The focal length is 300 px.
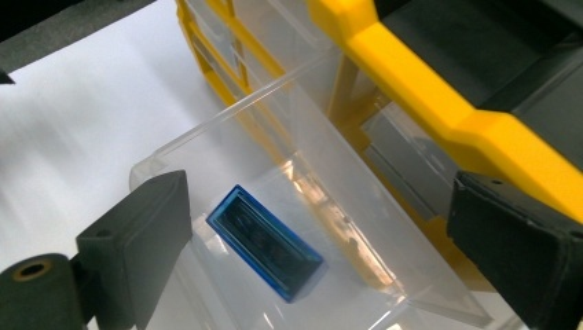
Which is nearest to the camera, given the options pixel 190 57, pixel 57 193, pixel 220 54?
pixel 220 54

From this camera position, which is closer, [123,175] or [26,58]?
[123,175]

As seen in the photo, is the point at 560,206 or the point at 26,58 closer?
the point at 560,206

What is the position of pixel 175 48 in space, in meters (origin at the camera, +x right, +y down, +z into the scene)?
(-0.192, -0.192, 0.494)

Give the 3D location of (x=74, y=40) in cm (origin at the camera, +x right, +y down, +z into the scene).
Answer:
(-100.3, -57.6, 137.7)

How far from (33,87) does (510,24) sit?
0.612m

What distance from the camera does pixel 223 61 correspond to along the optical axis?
1.106 feet

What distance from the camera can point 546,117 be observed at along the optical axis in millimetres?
94

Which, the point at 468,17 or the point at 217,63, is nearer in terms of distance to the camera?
the point at 468,17

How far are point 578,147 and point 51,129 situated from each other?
0.571 meters

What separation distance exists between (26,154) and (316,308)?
0.461 metres

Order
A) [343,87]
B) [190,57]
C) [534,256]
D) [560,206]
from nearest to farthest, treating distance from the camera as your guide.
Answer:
[534,256] → [560,206] → [343,87] → [190,57]

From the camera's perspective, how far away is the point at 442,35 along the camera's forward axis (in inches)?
4.55

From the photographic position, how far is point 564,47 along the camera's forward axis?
0.111 meters

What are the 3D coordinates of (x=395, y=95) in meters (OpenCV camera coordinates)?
(0.039, -0.026, 0.112)

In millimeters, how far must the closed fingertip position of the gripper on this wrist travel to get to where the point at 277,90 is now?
45

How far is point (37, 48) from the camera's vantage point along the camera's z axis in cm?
136.4

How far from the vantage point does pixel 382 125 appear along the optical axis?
0.196m

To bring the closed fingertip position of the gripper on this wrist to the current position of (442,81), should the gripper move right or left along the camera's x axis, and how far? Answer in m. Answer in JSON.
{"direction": "right", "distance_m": 0.046}

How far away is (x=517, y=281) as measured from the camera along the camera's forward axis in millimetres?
71

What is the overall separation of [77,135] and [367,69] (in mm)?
475

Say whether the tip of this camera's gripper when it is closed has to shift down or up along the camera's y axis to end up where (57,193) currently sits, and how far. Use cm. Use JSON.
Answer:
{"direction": "down", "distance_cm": 3.3}

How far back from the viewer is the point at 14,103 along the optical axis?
0.460m

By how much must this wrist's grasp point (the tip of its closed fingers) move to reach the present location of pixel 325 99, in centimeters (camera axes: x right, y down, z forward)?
(1.1, -4.4, 6.1)

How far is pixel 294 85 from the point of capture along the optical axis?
13.1 centimetres

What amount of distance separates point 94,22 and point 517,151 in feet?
5.936
